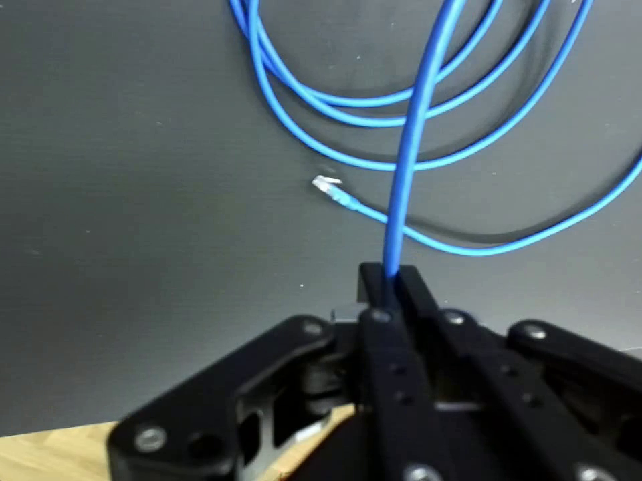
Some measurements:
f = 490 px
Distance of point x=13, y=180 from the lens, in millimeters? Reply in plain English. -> Looking through the camera, point x=13, y=180 is about 319 millimeters away.
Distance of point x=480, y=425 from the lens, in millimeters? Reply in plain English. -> Looking through the camera, point x=480, y=425 is about 93 millimeters away.
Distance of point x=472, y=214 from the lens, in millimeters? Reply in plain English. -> Looking through the camera, point x=472, y=214 is about 413 millimeters away.
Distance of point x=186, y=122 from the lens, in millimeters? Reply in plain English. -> Looking through the camera, point x=186, y=122 is about 324 millimeters away.
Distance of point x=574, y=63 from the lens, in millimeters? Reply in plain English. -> Looking through the camera, point x=574, y=63 is about 366 millimeters away.
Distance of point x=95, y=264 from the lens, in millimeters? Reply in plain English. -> Looking through the camera, point x=95, y=264 is about 361 millimeters away.
